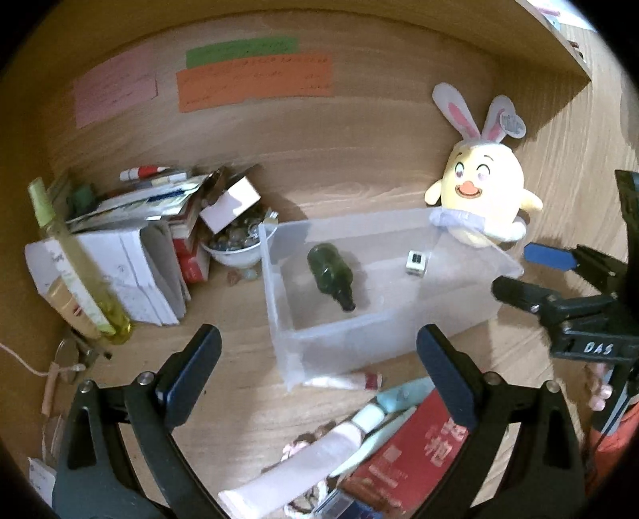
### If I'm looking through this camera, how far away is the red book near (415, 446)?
12.7 centimeters

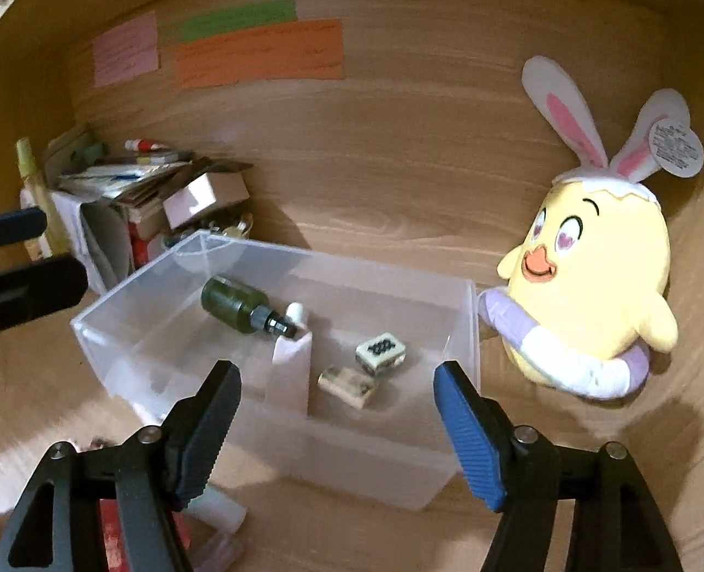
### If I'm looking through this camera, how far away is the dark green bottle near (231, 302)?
27.6 centimeters

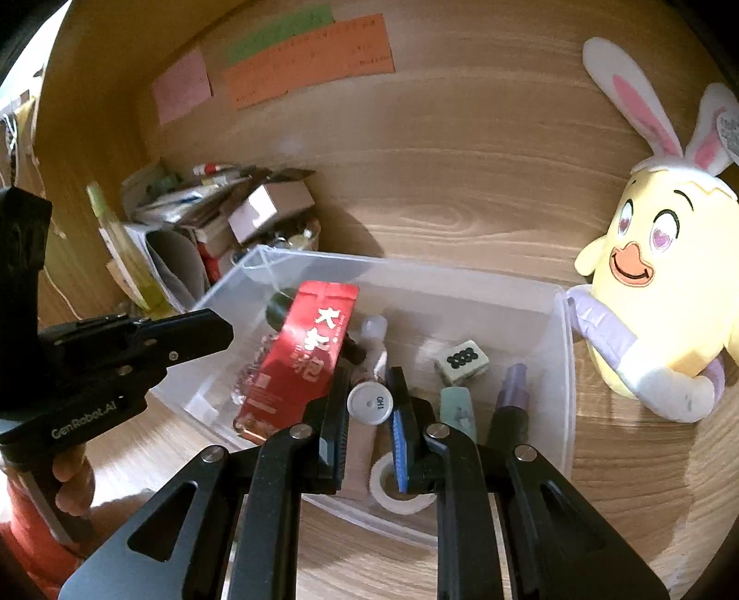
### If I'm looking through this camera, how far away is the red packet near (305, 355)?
19.5 centimeters

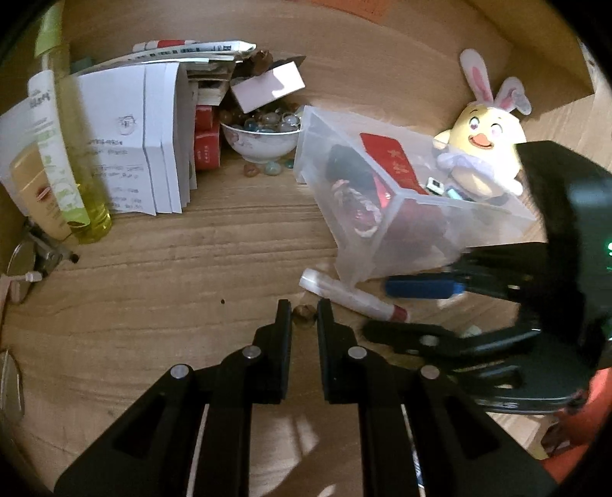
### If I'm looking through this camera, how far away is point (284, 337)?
8.9 centimeters

